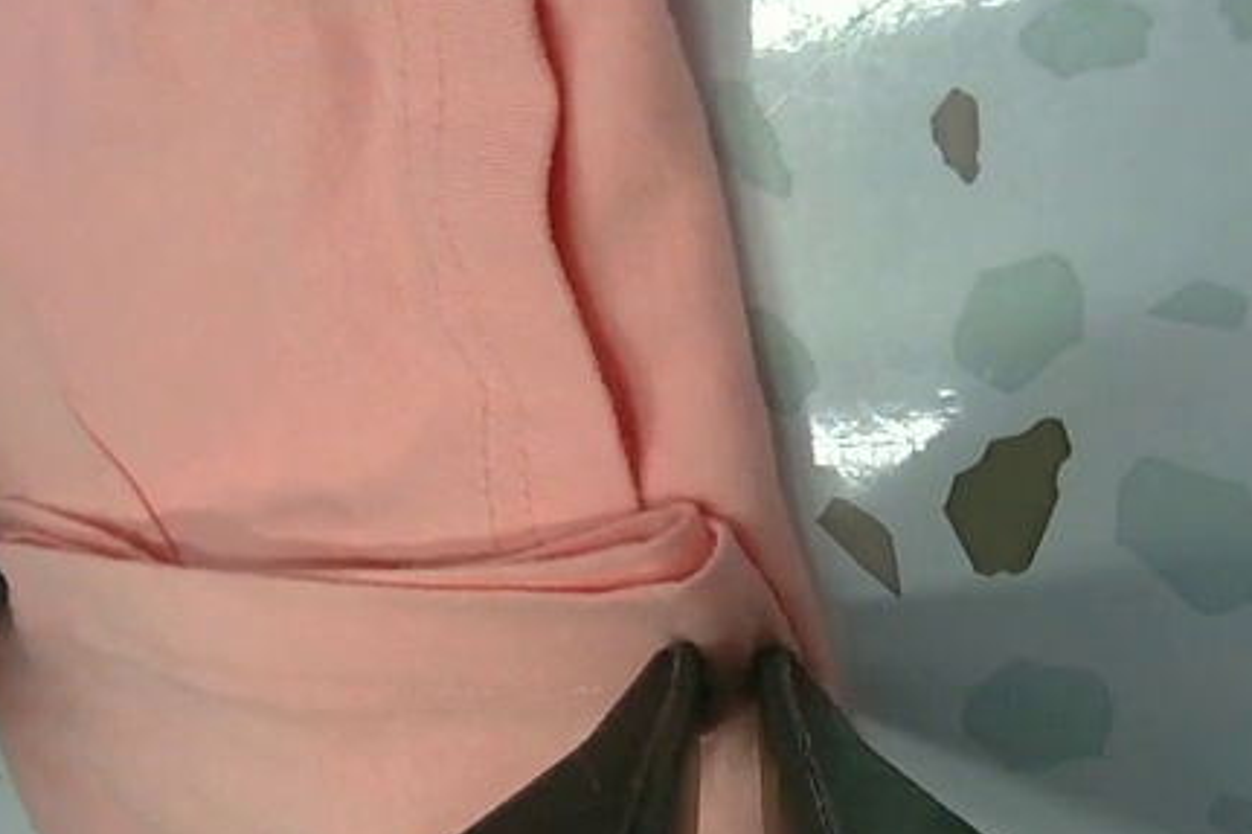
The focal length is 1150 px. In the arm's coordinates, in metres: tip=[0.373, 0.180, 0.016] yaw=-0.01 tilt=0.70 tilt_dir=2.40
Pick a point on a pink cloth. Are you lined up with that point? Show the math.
Pink cloth: at (262, 239)
Where the gripper would land if it went straight down: (730, 678)
Offset right in the picture ≈ -0.078 m
Offset up in the picture ≈ 0.050 m
Picture right, in the arm's axes = (cos(yaw), sin(yaw)) = (cos(-0.01), sin(-0.01)) = (1.000, -0.010)
Picture up, in the arm's axes = (-sin(yaw), cos(yaw)) = (0.010, 1.000)
Move = offset right × picture right + offset up × picture up = -0.078 × (1.000, -0.010) + 0.050 × (0.010, 1.000) = (-0.077, 0.051) m
Target = tip + move = (0.373, 0.180) + (-0.077, 0.051) = (0.296, 0.231) m
Length of the move = √((-0.077)² + 0.051²) = 0.092 m
Lined up (within 0.02 m)? 0.092 ≥ 0.02, so no
